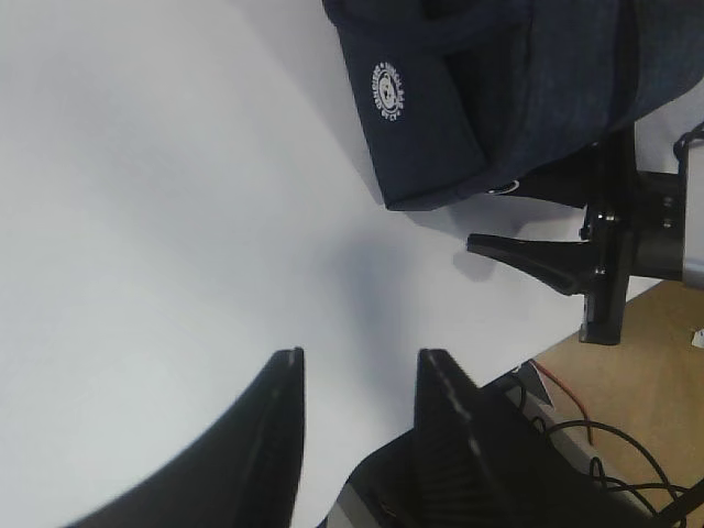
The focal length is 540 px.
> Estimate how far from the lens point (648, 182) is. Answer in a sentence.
Point (648, 182) lies at roughly 27.1cm from the camera.
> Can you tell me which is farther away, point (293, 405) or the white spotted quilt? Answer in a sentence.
I can't tell, because I don't see any white spotted quilt.
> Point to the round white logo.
(387, 90)
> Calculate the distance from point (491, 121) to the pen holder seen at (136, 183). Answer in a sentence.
I don't see the pen holder anywhere in the frame.
